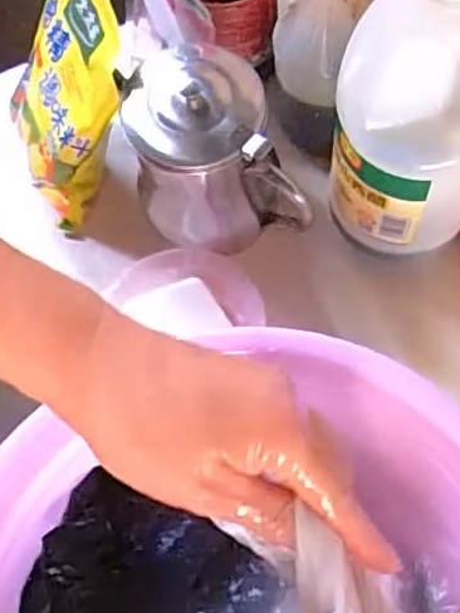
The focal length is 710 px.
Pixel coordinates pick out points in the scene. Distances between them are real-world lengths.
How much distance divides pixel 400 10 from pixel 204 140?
160mm

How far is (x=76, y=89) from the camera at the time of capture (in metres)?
0.55

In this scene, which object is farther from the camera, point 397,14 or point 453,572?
point 453,572

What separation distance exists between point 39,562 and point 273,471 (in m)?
0.23

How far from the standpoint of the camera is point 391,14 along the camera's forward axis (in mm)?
415

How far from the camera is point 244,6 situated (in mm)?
574

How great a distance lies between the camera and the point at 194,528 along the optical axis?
1.535 feet

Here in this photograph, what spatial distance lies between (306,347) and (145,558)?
16.7cm

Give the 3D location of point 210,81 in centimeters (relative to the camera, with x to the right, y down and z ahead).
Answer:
(-1.4, -16.7, 52.1)

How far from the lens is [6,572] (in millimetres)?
441

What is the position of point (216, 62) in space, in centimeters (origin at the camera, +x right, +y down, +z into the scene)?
(-1.0, -18.0, 51.6)

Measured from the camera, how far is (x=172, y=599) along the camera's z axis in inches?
18.23

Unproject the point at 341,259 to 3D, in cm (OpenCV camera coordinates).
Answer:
(9.7, -4.1, 61.5)

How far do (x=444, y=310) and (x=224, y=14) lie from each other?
12.07 inches

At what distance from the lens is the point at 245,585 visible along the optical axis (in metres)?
0.47

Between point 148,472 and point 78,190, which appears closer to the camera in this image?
point 148,472

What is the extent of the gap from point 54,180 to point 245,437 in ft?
1.33

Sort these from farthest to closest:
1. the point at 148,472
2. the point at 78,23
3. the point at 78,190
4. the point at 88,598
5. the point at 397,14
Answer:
the point at 78,190 → the point at 78,23 → the point at 88,598 → the point at 397,14 → the point at 148,472

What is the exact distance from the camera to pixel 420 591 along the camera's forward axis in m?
0.48

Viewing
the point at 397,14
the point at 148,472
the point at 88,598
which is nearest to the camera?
the point at 148,472

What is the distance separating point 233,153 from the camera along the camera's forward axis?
0.49 metres

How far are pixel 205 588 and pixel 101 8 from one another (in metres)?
0.41

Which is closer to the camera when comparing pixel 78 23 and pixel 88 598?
pixel 88 598
